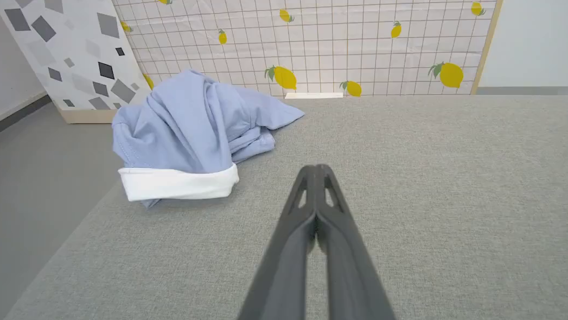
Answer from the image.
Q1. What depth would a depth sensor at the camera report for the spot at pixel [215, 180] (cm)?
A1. 27.5 cm.

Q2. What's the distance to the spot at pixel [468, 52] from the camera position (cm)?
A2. 80.2 cm.

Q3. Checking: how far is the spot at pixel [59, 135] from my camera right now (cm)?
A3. 132.9 cm.

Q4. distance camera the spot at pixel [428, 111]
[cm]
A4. 39.1 cm.

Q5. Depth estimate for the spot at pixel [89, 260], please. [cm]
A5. 28.1 cm.

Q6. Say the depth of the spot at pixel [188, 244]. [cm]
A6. 26.8 cm.

